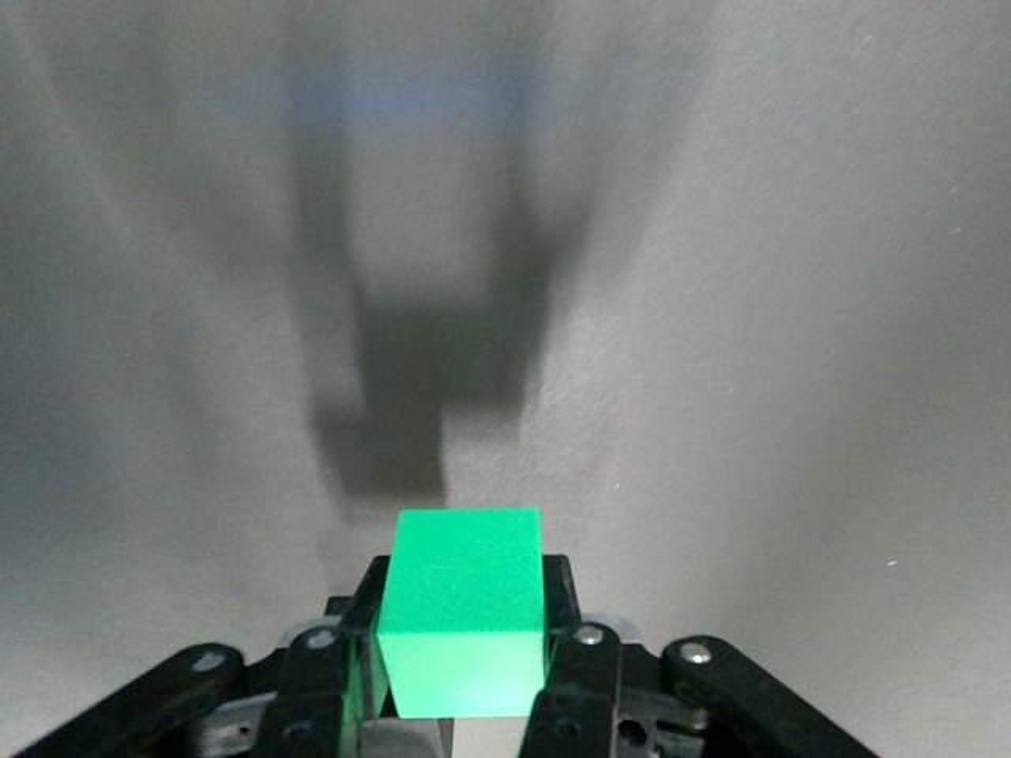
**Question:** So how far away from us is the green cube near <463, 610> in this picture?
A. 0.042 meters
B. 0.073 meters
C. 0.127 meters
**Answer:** C

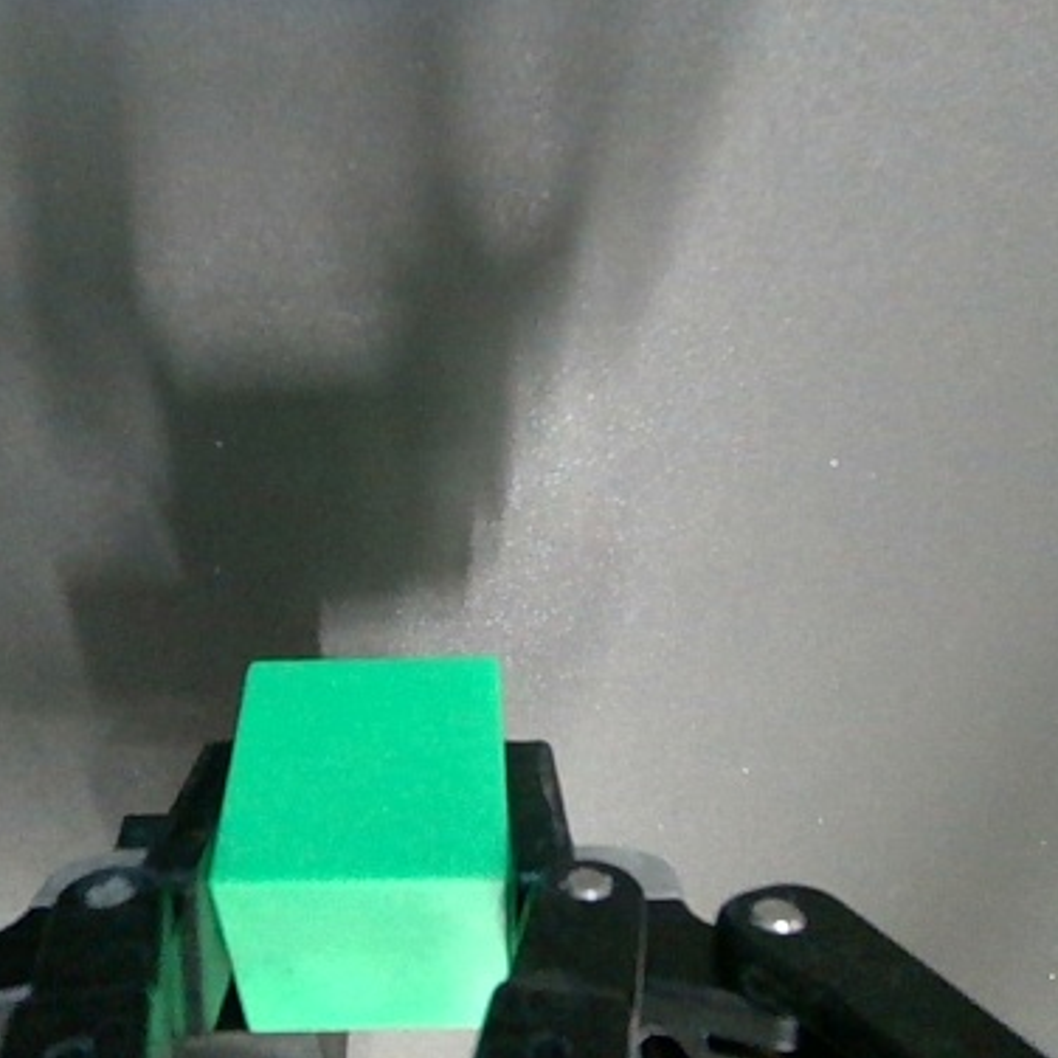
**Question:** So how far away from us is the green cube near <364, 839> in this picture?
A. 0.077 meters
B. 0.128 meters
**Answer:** B

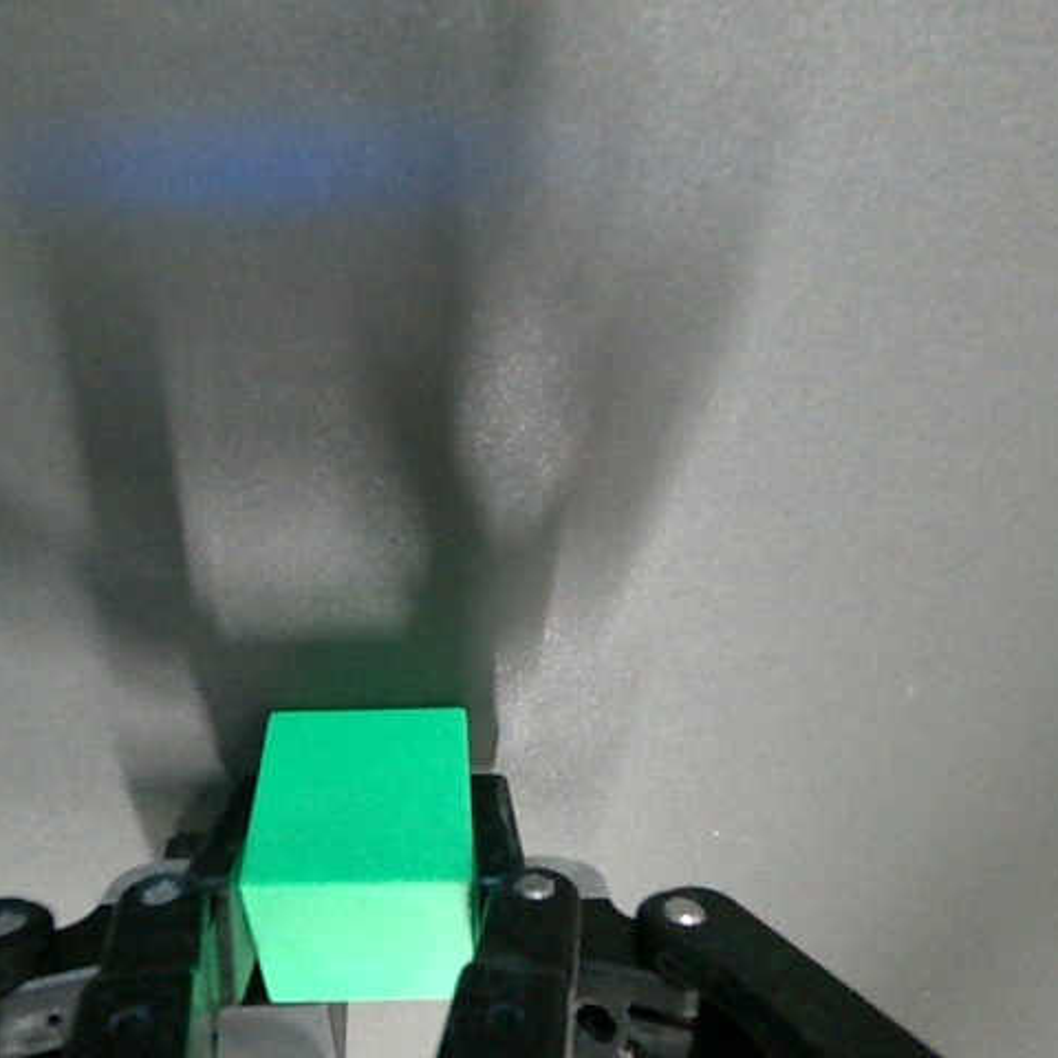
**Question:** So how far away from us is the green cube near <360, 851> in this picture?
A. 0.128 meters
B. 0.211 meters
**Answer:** A

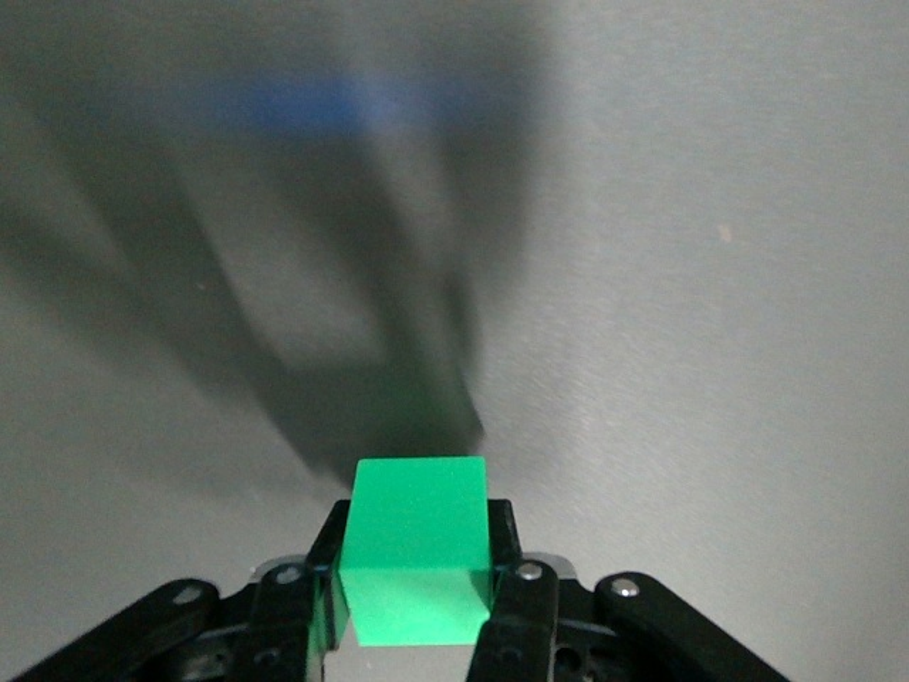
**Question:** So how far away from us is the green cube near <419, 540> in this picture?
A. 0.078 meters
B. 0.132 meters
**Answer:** B

